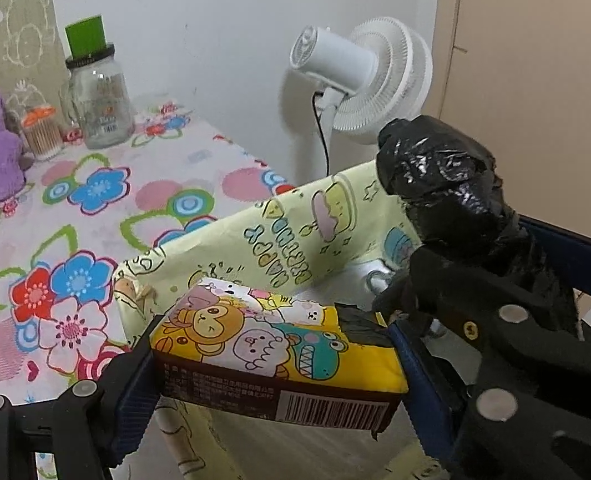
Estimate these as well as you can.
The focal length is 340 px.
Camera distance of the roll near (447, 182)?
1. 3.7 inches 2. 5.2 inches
1. 3.7 inches

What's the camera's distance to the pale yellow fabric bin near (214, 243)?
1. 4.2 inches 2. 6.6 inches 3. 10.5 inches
2. 6.6 inches

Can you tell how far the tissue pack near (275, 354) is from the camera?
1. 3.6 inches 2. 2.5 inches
1. 3.6 inches

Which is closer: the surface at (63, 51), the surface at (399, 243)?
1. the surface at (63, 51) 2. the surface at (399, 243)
2. the surface at (399, 243)

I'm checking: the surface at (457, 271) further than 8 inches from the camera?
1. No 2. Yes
1. No

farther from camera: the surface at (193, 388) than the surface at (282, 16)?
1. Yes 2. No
2. No

